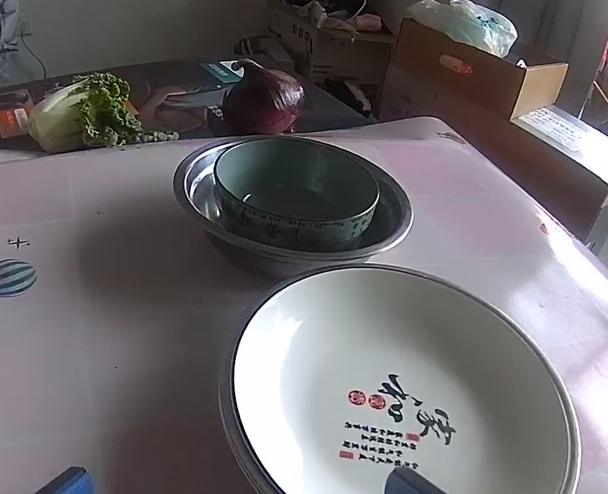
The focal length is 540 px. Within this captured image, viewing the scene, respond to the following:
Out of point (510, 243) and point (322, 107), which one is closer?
point (510, 243)

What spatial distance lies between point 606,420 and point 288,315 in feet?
0.778

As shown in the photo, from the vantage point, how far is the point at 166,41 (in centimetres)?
177.8

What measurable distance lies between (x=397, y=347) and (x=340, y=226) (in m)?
0.084

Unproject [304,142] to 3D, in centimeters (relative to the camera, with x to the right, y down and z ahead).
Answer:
(0.1, -8.3, 42.1)

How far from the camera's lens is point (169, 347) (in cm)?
30.4

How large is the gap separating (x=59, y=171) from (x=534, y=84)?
986 millimetres

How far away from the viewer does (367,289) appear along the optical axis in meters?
0.329

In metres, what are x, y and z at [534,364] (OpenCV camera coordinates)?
(0.140, 0.064, 0.298)

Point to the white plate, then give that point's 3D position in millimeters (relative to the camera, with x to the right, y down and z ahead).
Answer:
[400, 414], at (54, 89, 280)

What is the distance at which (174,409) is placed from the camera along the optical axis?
0.270m

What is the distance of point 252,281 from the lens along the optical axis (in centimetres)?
36.5

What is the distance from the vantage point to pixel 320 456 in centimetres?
24.9

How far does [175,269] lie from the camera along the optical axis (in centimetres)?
36.3

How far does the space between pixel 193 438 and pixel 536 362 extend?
0.205m

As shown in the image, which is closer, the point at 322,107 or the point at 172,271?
the point at 172,271

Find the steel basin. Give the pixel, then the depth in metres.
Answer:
(389,226), 0.375 metres

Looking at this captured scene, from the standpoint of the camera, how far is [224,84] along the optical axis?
821mm

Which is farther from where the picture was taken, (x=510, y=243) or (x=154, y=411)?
(x=510, y=243)
